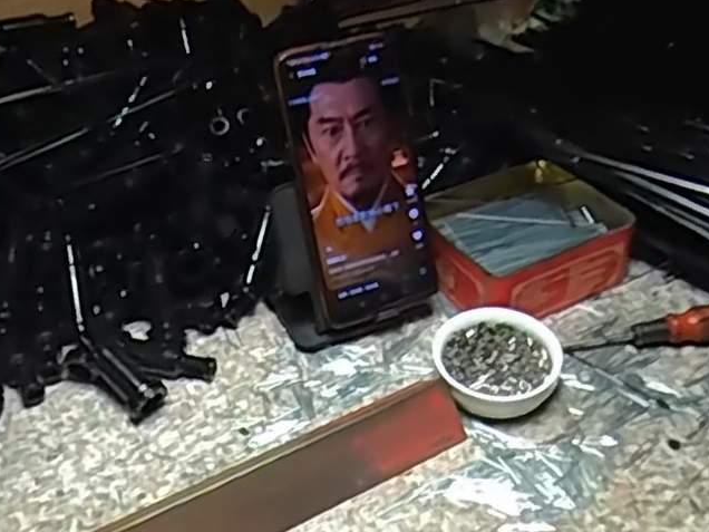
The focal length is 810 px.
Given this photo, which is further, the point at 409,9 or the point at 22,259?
the point at 409,9

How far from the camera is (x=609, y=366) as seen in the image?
19.40 inches

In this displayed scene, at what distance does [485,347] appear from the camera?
48.9 centimetres

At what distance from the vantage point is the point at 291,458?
413 millimetres

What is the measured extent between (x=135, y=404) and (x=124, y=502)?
58 mm

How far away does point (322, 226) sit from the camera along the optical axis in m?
0.485

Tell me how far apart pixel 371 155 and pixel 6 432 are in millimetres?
268

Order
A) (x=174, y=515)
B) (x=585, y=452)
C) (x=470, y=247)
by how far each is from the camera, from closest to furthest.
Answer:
(x=174, y=515), (x=585, y=452), (x=470, y=247)

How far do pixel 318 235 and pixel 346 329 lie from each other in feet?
0.207

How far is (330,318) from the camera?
1.634ft

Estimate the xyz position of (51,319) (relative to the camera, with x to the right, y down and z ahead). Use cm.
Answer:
(-19.4, 3.4, 51.6)

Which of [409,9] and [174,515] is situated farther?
[409,9]

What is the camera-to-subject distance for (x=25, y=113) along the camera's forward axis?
1.862ft

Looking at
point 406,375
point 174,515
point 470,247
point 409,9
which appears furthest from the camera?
point 409,9

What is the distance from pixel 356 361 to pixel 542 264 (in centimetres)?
13.2

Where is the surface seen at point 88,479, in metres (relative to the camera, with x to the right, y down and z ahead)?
(-0.144, 0.115, 0.437)

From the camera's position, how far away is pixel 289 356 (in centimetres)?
50.8

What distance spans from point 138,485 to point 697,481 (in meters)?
0.295

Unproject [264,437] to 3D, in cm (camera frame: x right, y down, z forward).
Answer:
(-5.1, 9.7, 45.6)

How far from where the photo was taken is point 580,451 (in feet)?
1.450

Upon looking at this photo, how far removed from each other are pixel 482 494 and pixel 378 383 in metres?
0.096

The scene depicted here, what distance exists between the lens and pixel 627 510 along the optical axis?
41.3 cm

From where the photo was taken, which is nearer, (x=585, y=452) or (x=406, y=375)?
(x=585, y=452)
